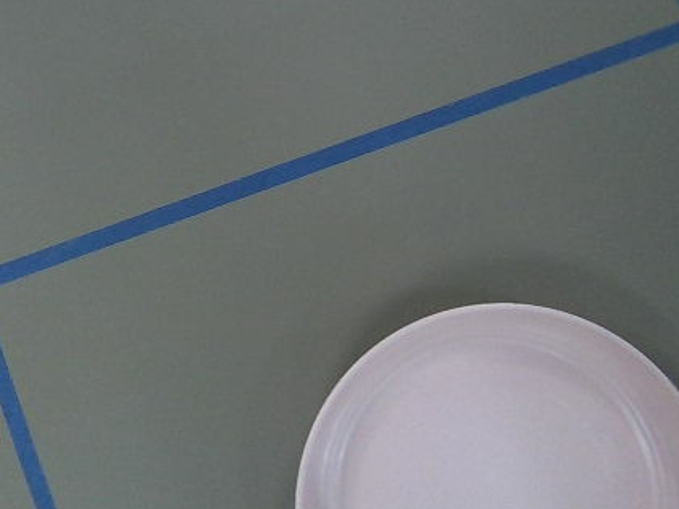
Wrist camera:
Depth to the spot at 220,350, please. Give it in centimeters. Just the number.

39.2

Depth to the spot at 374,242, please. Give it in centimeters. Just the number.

39.5

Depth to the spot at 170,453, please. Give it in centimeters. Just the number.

39.1

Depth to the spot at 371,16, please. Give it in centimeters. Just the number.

39.4

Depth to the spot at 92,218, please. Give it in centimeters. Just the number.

38.9

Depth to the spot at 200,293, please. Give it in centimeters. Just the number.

39.2

